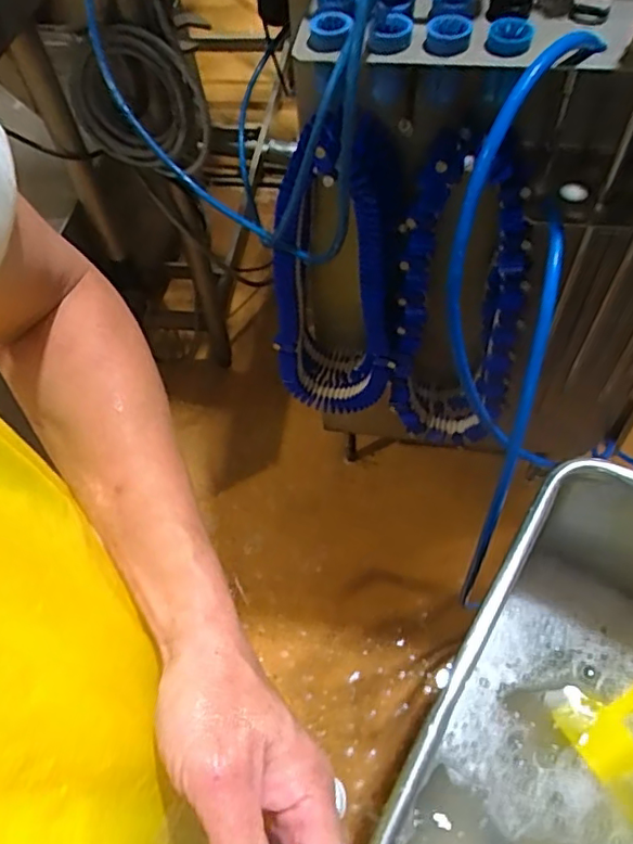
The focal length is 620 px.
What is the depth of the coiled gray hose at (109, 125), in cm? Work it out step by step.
Edges: (140, 27), (140, 167)
Physical span: about 23.7 cm
Span in pixels = 167 - 27 = 140 px
Distance = focal length * physical span / span in pixels = 620 * 23.7 / 140 = 105.0 cm
